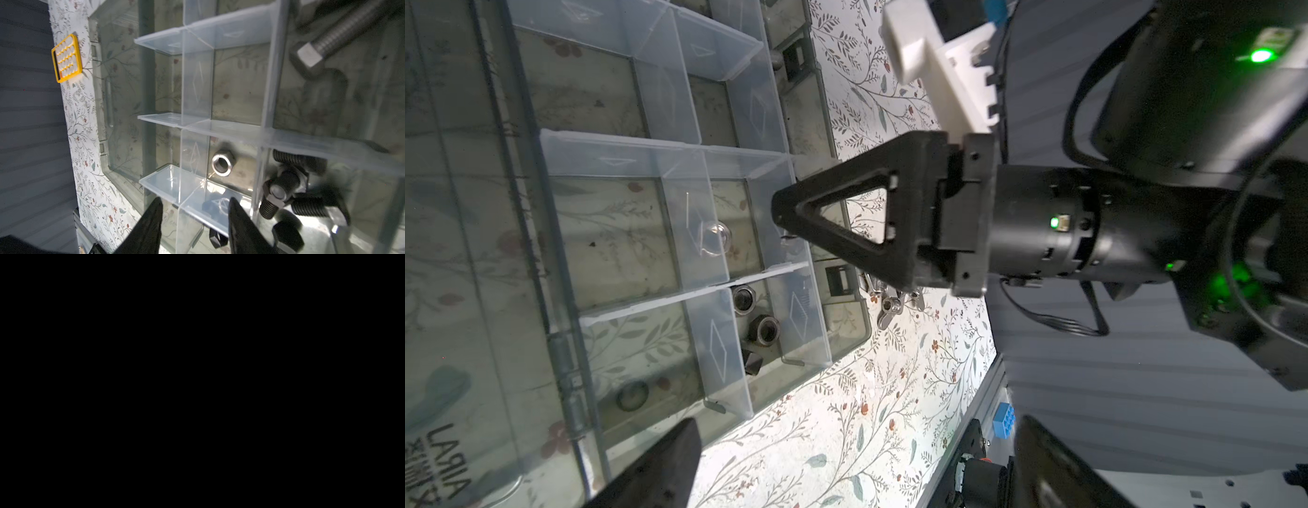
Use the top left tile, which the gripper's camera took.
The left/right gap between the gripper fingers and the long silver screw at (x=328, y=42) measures nine centimetres to the right.
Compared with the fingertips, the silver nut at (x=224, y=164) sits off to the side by three centimetres to the right.
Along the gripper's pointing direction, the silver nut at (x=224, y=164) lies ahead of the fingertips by six centimetres.
